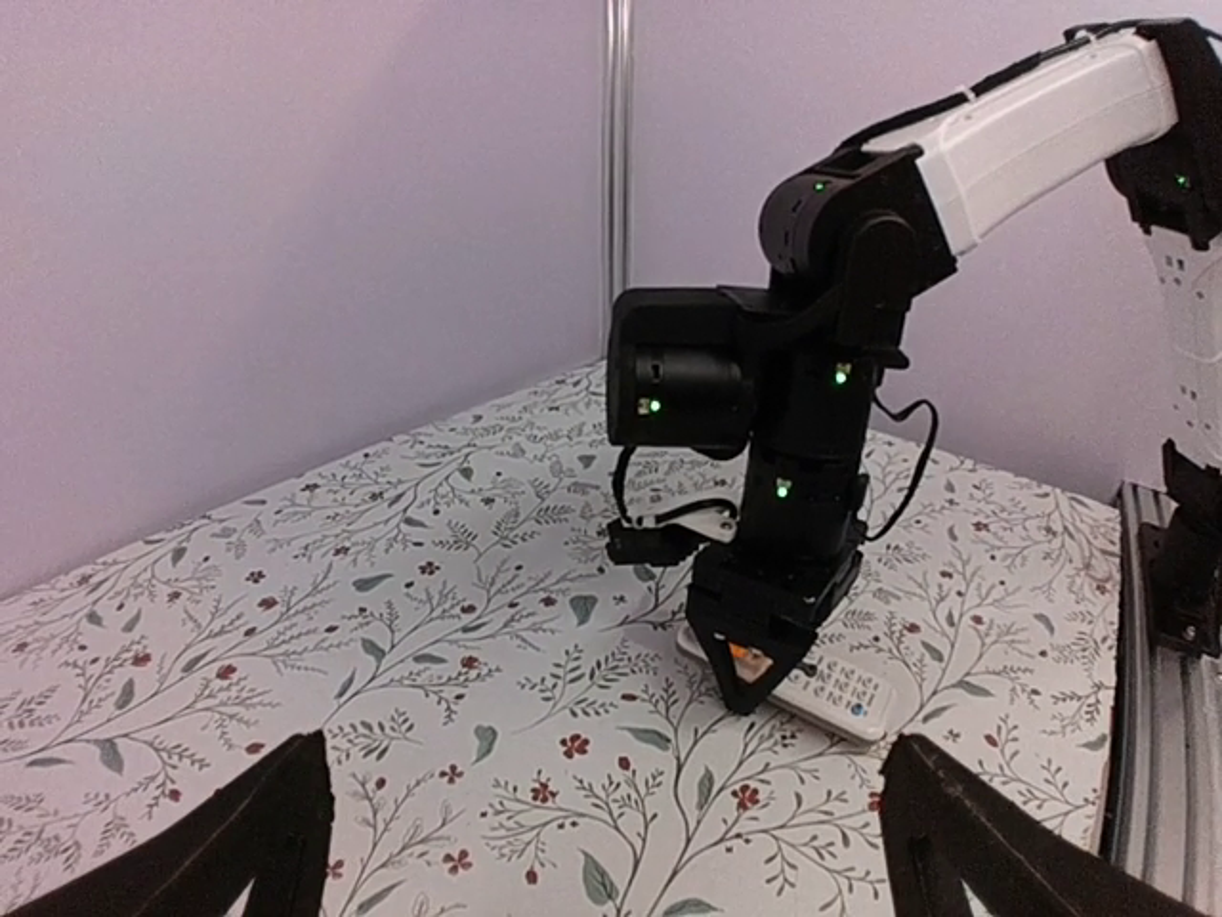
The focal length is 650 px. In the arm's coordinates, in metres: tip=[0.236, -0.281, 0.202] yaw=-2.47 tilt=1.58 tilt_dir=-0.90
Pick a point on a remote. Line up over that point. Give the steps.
Remote: at (829, 692)
Going straight down, the gripper lands: below the image
Gap right in the image ≈ 0.128 m
Gap up in the image ≈ 0.182 m
Image right, in the arm's axes = (cos(yaw), sin(yaw)) = (cos(-2.47), sin(-2.47)) = (-0.783, -0.622)
Image up, in the arm's axes = (-sin(yaw), cos(yaw)) = (0.622, -0.783)
Move = gap right · image right + gap up · image up = 0.128 · (-0.783, -0.622) + 0.182 · (0.622, -0.783) = (0.013, -0.222) m
Goal = tip + move = (0.236, -0.281) + (0.013, -0.222) = (0.249, -0.503) m
Length of the move = √(0.013² + (-0.222)²) = 0.222 m
Already lined up (within 0.02 m)? 0.222 ≥ 0.02, so no
